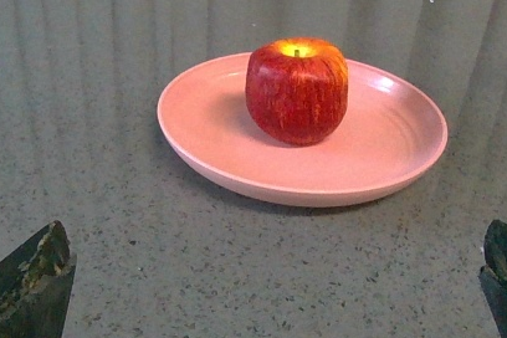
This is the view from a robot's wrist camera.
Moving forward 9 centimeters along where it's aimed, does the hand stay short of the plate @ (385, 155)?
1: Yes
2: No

1

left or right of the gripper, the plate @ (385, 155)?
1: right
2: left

1

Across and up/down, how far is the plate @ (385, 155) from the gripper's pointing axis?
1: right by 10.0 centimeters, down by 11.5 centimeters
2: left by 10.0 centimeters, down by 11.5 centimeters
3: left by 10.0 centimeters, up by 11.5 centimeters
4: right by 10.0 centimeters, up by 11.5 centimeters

1

